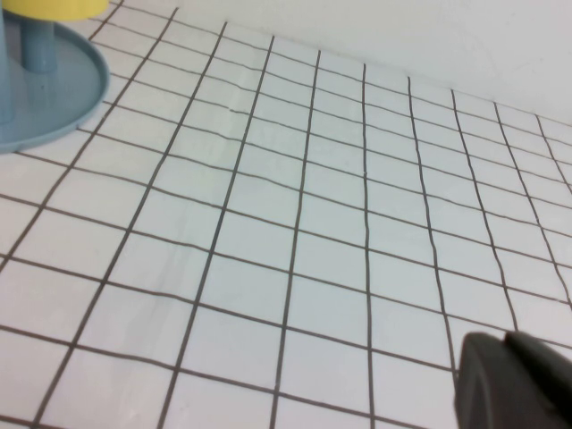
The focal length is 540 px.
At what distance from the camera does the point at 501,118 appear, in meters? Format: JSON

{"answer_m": 0.543}

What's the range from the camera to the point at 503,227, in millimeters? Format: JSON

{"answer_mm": 414}

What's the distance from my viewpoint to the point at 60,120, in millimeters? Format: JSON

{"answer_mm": 356}

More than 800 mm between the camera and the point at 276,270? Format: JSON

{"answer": false}

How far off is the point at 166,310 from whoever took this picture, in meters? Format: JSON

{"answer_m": 0.281}

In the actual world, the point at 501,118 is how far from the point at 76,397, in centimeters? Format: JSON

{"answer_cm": 46.9}

